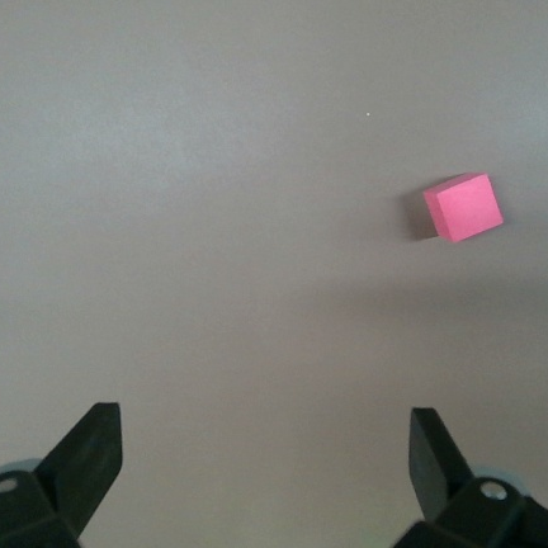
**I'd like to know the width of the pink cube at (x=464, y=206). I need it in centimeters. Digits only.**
7.1

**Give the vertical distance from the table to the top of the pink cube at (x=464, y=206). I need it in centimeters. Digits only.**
5.9

